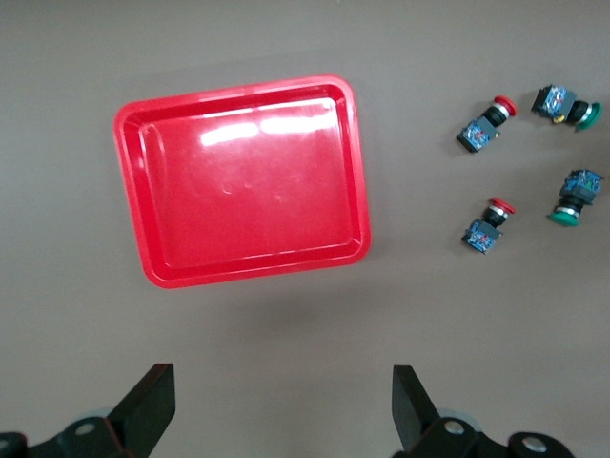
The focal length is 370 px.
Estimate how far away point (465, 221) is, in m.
0.55
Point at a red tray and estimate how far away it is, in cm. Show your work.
Pixel: (244, 176)
Opposite edges: (127, 198), (361, 166)
Apparent span = sqrt((361 - 127)**2 + (198 - 166)**2) = 236 px
Real span ~ 32.9 cm
Depth = focal length * real span / apparent span = 370 * 32.9 / 236 = 51.6 cm
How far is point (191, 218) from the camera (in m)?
0.55
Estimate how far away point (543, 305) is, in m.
0.58
